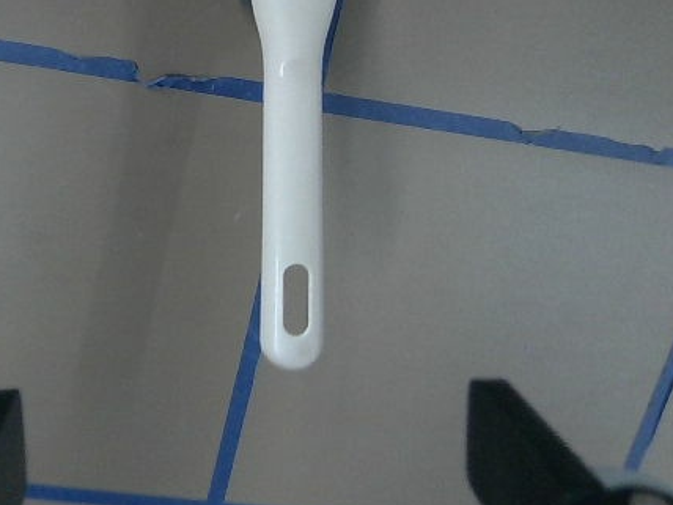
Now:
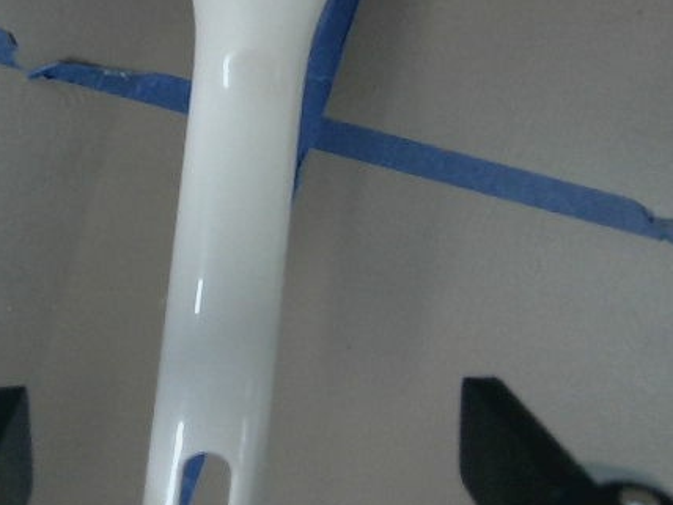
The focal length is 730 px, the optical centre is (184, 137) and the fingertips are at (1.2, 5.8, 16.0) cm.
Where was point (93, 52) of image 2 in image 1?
[184, 68]
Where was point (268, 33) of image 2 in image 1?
[302, 51]
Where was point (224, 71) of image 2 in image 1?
[281, 73]
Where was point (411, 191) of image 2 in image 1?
[379, 131]
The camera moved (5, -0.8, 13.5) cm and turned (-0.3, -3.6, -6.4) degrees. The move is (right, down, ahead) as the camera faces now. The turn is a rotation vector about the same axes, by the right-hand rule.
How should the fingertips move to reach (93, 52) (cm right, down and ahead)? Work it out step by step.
In image 1: (184, 68)
Lens distortion: small
Without the rotation = (184, 68) rotated by (0.3, 3.6, 6.4) degrees = (238, 67)
Parallax in x = 238 - 93 = 145 px
Pixels from centre = 238 - 184 = 54 px
Depth = (focal length · move right - pixels from centre · move ahead) / parallax = (730 · 5 - 54 · 13.5) / 145 = (3650 - 729) / 145 = 2921 / 145 = 20.1 cm
Right of the camera = (x - centre x) · depth / focal length = (93 - 184) · 20.1 / 730 = -2.5 cm
Down from the camera = (y - centre y) · depth / focal length = (52 - 137) · 20.1 / 730 = -2.3 cm
From the fingertips = (right, down, depth) - fingertips = (-2.5, -2.3, 20.1) - (1.2, 5.8, 16.0) = (-3.7, -8.1, 4.1) cm
If I closed now, would that point be between the fingertips? no
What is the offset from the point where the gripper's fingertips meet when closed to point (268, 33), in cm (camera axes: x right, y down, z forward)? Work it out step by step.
In image 1: (302, 51)
Lens distortion: small
Without the rotation = (302, 51) rotated by (0.3, 3.6, 6.4) degrees = (359, 62)
Parallax in x = 359 - 268 = 91 px
Pixels from centre = 359 - 184 = 175 px
Depth = (focal length · move right - pixels from centre · move ahead) / parallax = (730 · 5 - 175 · 13.5) / 91 = (3650 - 2362.5) / 91 = 1287.5 / 91 = 14.1 cm
Right of the camera = (x - centre x) · depth / focal length = (268 - 184) · 14.1 / 730 = 1.6 cm
Down from the camera = (y - centre y) · depth / focal length = (33 - 137) · 14.1 / 730 = -2.0 cm
From the fingertips = (right, down, depth) - fingertips = (1.6, -2.0, 14.1) - (1.2, 5.8, 16.0) = (0.4, -7.8, -1.9) cm
If I closed now, would that point be between the fingertips? no
